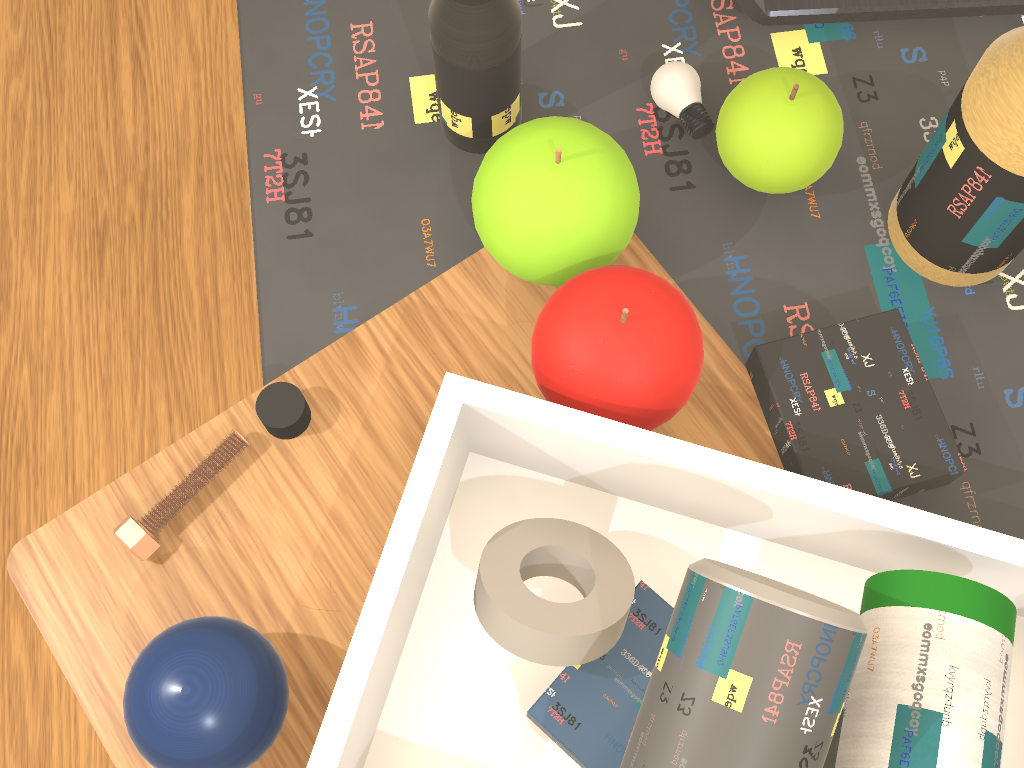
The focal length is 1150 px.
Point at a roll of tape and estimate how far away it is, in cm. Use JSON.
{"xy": [545, 620], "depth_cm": 45.6}
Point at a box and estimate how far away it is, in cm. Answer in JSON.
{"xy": [855, 408], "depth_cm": 52.8}
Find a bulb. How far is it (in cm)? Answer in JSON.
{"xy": [682, 97], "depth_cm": 59.2}
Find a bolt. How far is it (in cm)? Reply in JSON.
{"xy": [145, 530], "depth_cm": 52.3}
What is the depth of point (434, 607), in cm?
52.1
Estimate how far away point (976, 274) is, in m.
0.565
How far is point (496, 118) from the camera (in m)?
0.578
